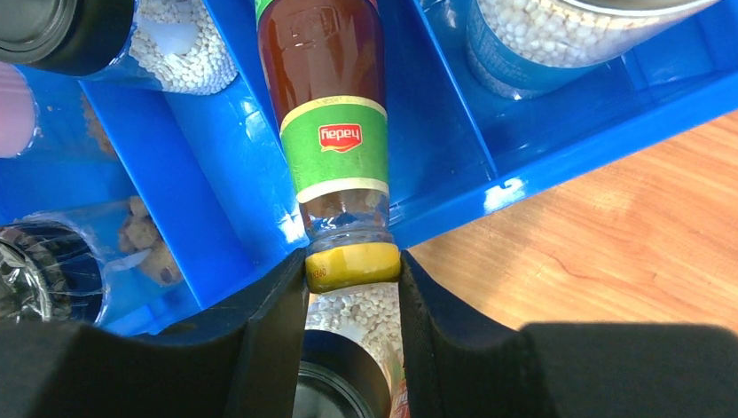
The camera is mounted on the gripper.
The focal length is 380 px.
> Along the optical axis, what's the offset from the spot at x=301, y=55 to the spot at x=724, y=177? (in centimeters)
7.1cm
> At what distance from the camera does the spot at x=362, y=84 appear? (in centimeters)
12.8cm
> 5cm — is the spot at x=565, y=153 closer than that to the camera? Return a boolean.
false
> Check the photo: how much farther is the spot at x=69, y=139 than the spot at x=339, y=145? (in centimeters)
8.6cm
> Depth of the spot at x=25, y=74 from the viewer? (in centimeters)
18.1cm
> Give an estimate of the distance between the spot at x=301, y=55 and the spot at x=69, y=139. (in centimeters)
16.9cm
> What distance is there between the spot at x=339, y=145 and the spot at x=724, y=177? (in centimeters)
20.5cm
